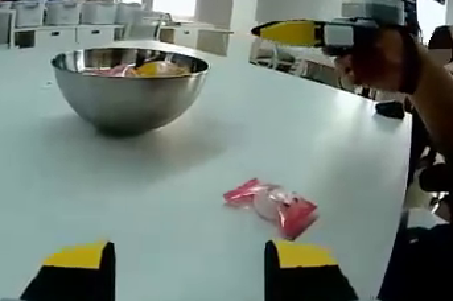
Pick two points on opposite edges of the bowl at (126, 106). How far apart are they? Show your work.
Physical span ≈ 15.7 cm
Edge pixels: (61, 91), (200, 91)
Span in the image = 200 − 61 = 139 px
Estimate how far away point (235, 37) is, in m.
4.402
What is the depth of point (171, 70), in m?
0.372
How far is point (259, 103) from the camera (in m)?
0.534
